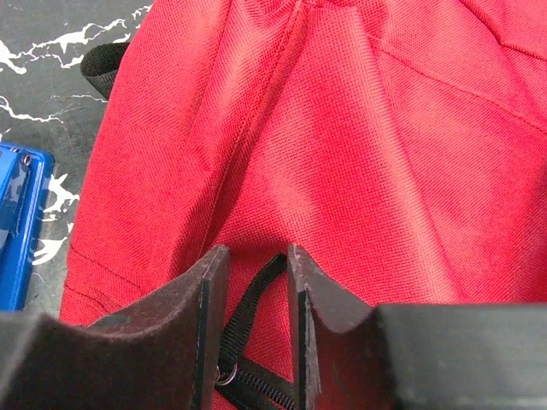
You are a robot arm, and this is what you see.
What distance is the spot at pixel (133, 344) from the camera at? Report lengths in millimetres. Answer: about 48 millimetres
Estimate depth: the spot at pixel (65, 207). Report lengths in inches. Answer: about 8.7 inches
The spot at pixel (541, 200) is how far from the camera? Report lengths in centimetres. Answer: about 18.9 centimetres
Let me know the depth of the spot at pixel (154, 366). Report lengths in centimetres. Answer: about 5.6 centimetres
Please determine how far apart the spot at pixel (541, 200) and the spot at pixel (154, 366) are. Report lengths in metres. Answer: about 0.207 metres
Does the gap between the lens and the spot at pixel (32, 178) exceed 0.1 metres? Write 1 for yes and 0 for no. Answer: 1
